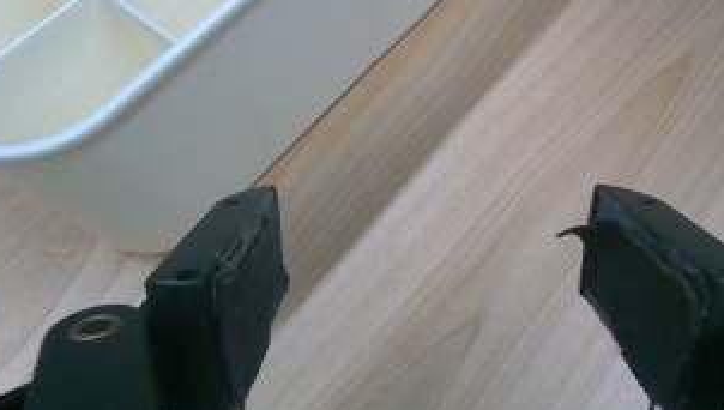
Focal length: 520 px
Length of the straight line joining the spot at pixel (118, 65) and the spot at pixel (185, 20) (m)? 0.033
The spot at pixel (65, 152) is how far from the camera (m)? 0.110
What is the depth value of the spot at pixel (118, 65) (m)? 0.184
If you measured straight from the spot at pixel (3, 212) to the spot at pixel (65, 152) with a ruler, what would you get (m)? 0.106
